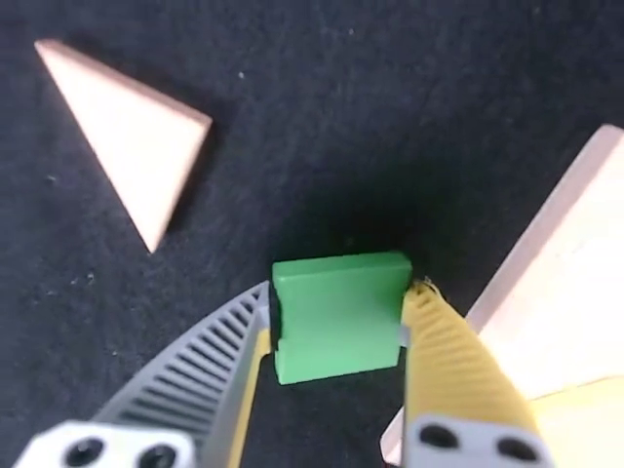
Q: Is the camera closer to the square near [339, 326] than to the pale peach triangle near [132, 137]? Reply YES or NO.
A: NO.
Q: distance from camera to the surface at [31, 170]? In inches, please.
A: Estimated at 4 in.
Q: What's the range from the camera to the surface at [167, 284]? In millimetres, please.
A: Around 119 mm.
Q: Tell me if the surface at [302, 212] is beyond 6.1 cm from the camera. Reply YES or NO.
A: YES.
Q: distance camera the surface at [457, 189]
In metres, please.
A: Around 0.11 m.
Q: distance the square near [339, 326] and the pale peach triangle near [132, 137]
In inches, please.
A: 3 in or so.
